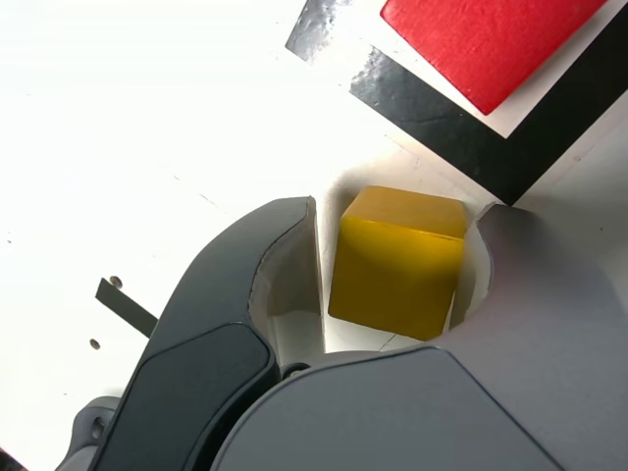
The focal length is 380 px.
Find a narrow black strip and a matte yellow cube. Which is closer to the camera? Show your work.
Narrow black strip: at (123, 306), depth ≈ 23.9 cm
Matte yellow cube: at (399, 237), depth ≈ 11.8 cm
Depths: 11.8 < 23.9
Closer to the camera: matte yellow cube
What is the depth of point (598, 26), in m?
0.12
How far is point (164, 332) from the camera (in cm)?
7.6
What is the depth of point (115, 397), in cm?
27.8
